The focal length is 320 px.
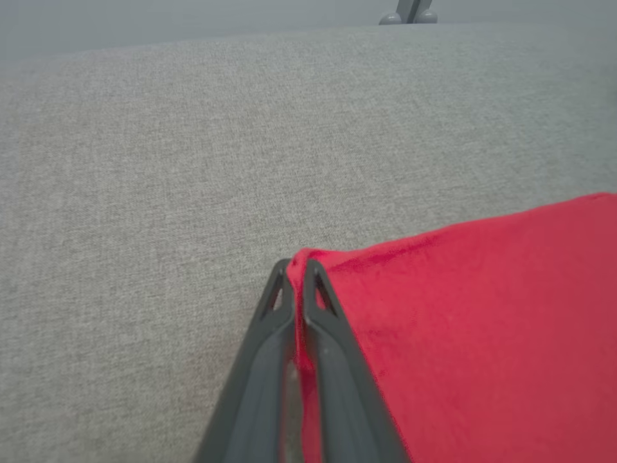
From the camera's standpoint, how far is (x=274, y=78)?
0.207 m

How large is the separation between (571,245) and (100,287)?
7.86 inches

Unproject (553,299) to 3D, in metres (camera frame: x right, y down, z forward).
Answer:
(0.098, 0.027, 0.125)

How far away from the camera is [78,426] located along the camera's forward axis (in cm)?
10.2

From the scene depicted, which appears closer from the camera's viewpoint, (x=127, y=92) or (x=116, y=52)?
(x=127, y=92)

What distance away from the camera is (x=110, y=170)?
0.157 metres

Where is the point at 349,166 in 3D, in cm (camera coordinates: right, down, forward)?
(2.1, -3.3, 16.5)

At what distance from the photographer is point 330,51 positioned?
0.231 meters

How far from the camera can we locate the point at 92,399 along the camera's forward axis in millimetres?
106

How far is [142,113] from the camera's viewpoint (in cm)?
18.2

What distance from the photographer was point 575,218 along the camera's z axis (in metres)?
0.144

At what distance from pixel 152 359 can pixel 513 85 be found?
0.268 meters

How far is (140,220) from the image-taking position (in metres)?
0.142

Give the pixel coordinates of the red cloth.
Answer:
(505,309)

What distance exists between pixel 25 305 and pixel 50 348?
2.3 cm

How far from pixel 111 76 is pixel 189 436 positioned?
21.9 centimetres

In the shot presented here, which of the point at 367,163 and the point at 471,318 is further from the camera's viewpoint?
the point at 367,163

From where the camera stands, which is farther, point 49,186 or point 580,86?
point 580,86
